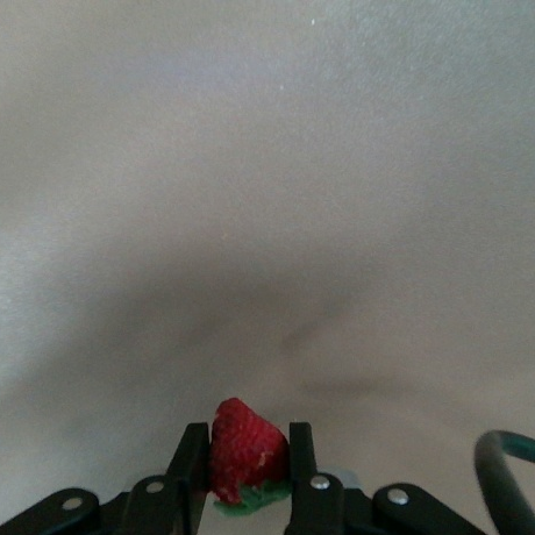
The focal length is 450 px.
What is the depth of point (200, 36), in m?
0.154
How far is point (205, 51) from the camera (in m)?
0.155
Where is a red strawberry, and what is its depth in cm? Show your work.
Pixel: (248, 462)
Edges: (249, 408), (249, 512)
Size in pixels = 512 - 408 = 104 px
Real size: about 3.2 cm
Distance from the camera = focal length * real size / size in pixels = 450 * 3.2 / 104 = 13.8 cm
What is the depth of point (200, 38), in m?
0.154
